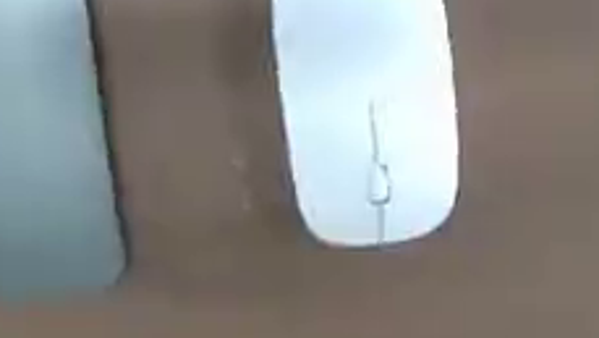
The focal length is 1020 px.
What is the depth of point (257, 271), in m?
0.376
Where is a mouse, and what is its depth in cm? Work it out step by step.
Position in the image: (364, 87)
Opposite edges: (281, 98), (455, 74)
Apparent size = √((455 − 281)² + (98 − 74)²) = 176 px
Physical size ≈ 6.0 cm
Distance = focal length × physical size / apparent size = 1020 × 6.0 / 176 = 34.8 cm
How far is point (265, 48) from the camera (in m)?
0.356
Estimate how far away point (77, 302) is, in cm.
37.7
